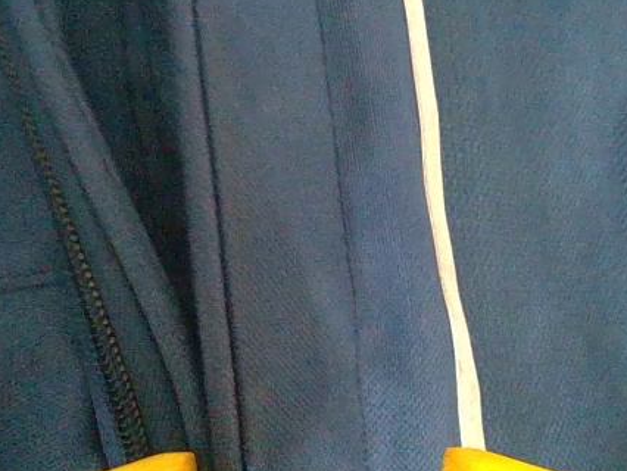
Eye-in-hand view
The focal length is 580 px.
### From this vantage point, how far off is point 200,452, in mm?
97mm

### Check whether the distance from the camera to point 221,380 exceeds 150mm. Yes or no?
no

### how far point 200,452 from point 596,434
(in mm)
109mm

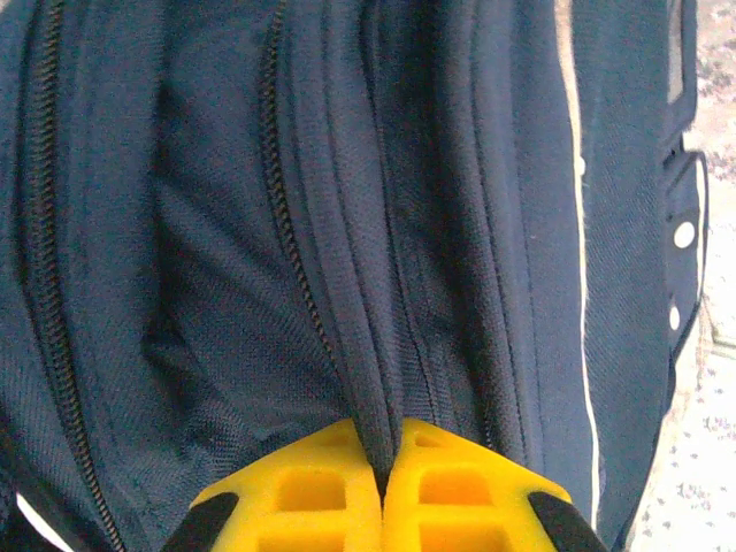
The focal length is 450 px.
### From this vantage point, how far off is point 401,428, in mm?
79mm

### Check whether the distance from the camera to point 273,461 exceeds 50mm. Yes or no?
yes

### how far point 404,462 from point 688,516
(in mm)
833mm

